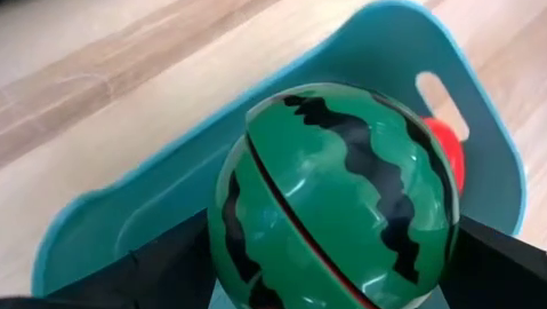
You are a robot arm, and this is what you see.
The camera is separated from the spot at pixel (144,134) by 0.152 metres.
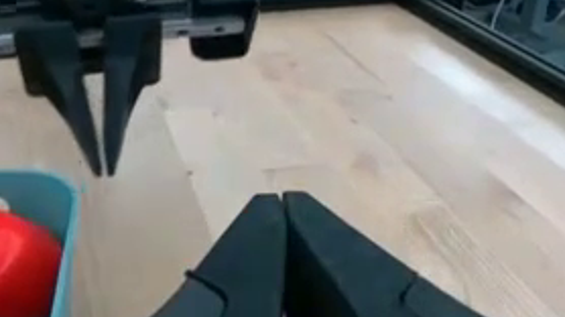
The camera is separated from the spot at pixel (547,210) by 0.398 metres.
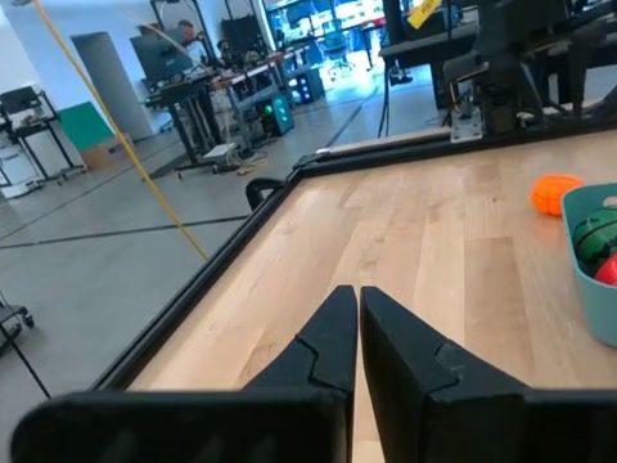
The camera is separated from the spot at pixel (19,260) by 3.509 metres.
